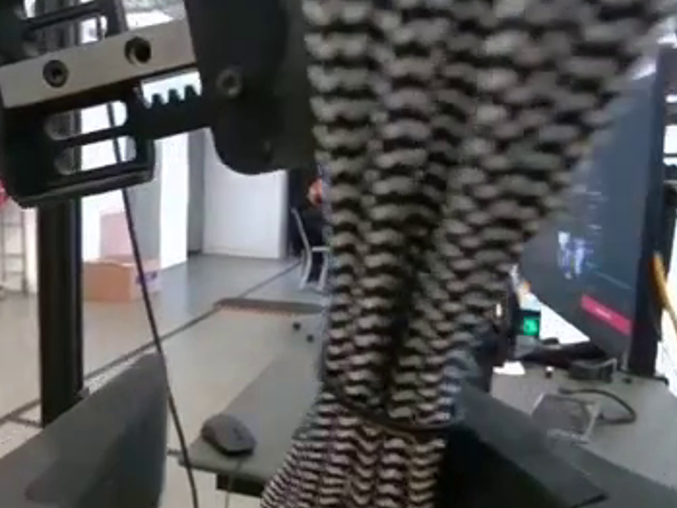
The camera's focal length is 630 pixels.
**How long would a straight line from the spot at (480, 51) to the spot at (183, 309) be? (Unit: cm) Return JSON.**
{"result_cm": 536.3}

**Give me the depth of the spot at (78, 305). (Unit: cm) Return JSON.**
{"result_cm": 57.0}

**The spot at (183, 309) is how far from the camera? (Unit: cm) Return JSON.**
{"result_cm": 522.9}

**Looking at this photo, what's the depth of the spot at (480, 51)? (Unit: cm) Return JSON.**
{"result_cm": 5.7}

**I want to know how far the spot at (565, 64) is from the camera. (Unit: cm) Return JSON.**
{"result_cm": 5.7}

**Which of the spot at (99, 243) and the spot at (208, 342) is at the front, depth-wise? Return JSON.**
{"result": "spot at (208, 342)"}

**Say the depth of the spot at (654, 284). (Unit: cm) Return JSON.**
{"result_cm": 115.7}

